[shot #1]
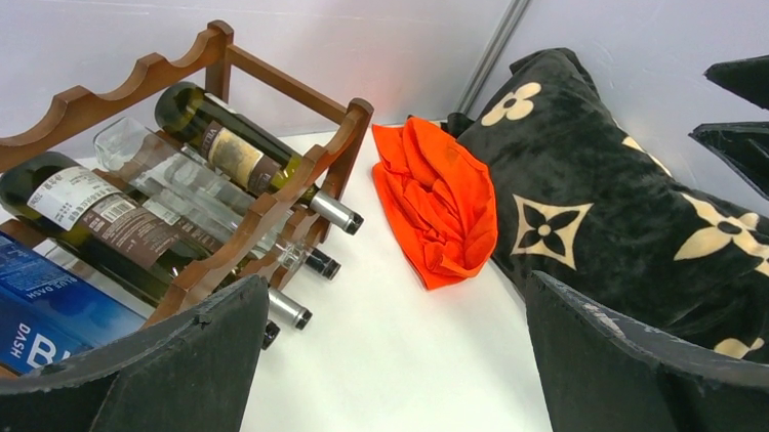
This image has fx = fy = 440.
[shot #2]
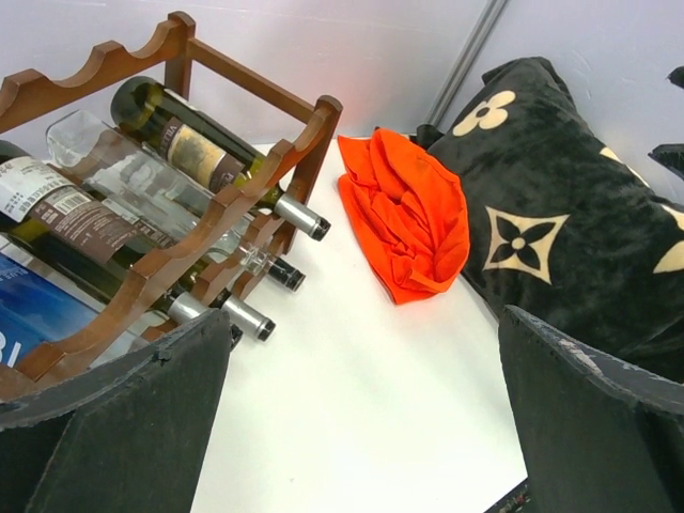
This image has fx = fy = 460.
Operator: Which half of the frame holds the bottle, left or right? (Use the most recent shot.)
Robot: left
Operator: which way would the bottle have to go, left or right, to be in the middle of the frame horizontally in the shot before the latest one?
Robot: right
